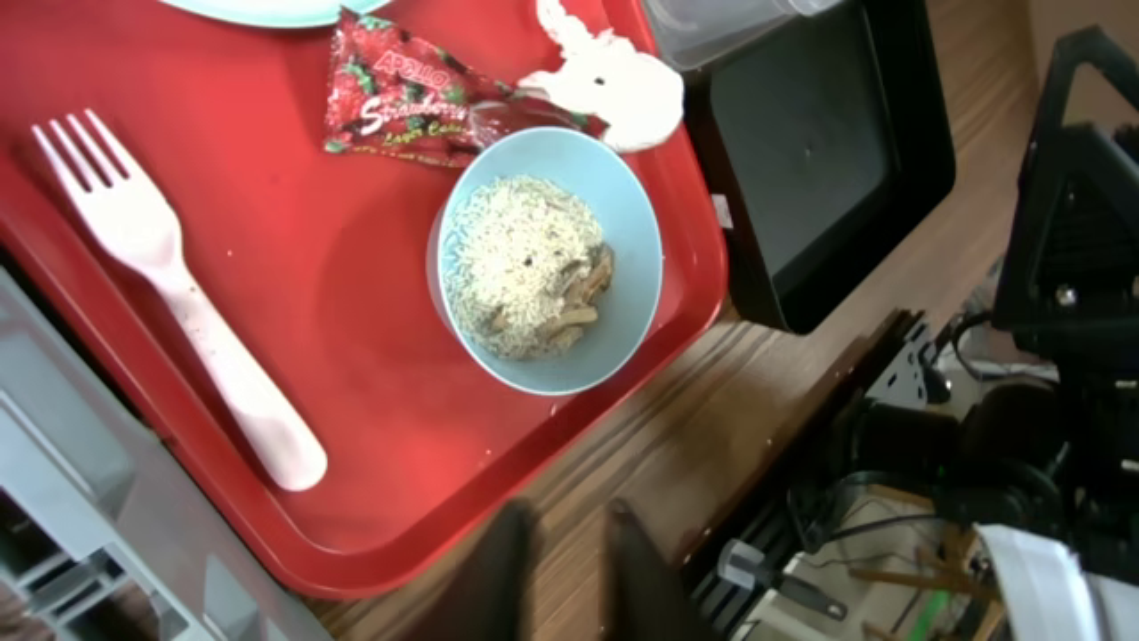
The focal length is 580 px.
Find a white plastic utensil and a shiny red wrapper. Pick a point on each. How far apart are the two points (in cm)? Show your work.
White plastic utensil: pixel (120, 203), depth ≈ 20.4 cm
Shiny red wrapper: pixel (417, 109), depth ≈ 25.6 cm
Offset in the image plane ≈ 10.7 cm
Depth offset = 25.6 - 20.4 = 5.2 cm
Total distance = √(offset in the image plane² + depth offset²) = √(10.7² + 5.2²) = 11.9 cm
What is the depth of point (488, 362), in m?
0.27
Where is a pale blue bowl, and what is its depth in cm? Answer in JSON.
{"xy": [556, 154], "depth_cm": 27.2}
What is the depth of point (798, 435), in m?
0.45
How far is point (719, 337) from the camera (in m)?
0.39
